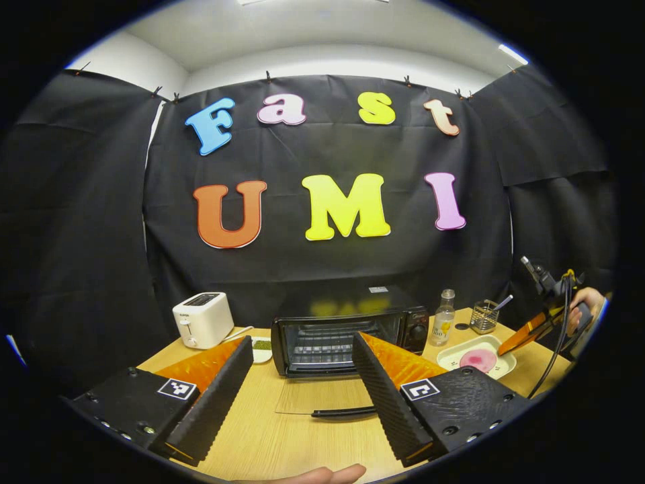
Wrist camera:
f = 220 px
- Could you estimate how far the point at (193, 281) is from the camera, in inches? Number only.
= 29.1
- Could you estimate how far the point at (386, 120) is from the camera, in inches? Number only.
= 30.4
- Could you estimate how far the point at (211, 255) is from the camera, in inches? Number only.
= 29.7
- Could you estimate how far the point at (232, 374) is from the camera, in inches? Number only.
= 3.5
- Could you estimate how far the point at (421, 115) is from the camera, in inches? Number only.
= 29.4
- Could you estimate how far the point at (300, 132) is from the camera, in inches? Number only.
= 31.5
